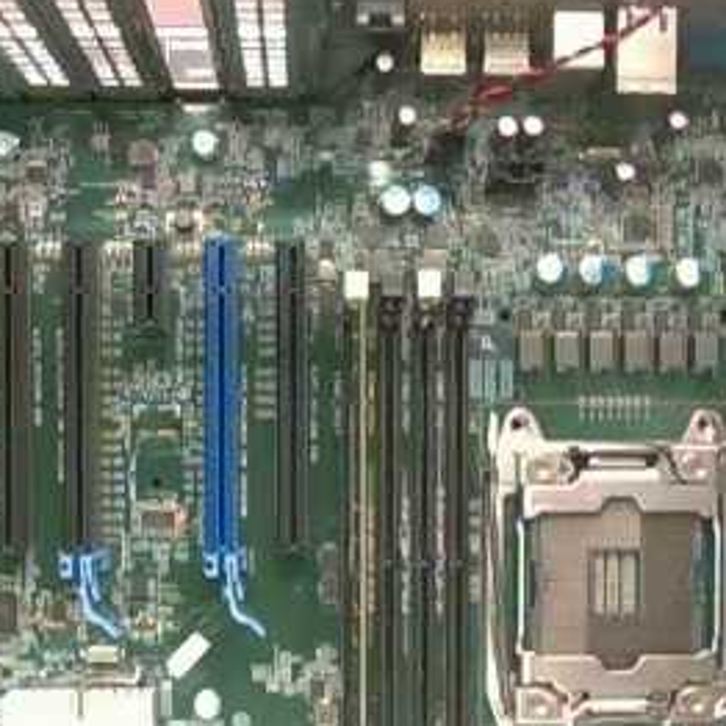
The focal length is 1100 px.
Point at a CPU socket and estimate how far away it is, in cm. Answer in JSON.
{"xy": [608, 536], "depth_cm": 32.2}
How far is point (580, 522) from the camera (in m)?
0.32
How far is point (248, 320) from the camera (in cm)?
32.2
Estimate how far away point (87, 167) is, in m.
0.32
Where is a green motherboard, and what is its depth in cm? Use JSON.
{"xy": [259, 336], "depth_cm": 32.2}
